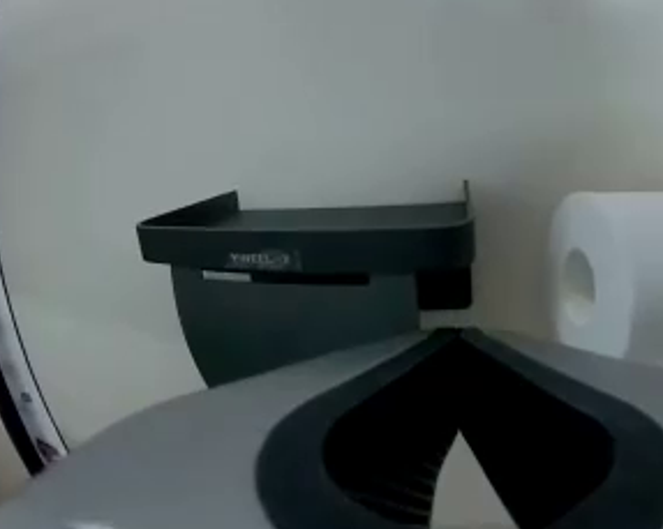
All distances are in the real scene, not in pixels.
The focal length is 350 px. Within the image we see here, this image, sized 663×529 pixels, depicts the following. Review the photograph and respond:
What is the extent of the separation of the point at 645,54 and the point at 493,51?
115mm

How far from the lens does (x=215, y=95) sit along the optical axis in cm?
26.2

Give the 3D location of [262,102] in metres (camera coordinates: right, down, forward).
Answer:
(-0.057, -0.117, 0.249)

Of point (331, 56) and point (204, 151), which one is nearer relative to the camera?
point (331, 56)

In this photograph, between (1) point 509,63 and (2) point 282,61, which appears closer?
(1) point 509,63

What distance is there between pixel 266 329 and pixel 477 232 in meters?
0.15

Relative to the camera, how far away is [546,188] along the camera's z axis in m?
0.20

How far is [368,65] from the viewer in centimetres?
21.4

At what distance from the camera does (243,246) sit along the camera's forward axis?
16.6 centimetres

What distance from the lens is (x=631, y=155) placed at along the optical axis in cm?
17.0

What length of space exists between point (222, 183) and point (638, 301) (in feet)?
0.92

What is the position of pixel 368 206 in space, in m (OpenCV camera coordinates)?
(0.025, -0.040, 0.244)

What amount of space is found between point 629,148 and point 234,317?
0.871 feet

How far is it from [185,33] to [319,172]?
0.559ft

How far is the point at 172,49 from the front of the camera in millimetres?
266

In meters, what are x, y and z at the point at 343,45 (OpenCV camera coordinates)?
(0.000, -0.151, 0.215)

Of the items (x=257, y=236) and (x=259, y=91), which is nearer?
(x=257, y=236)

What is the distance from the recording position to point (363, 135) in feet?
0.76

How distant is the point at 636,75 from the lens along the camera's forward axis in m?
0.15

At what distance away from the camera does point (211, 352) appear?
0.646 feet

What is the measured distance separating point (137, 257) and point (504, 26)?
0.38 m
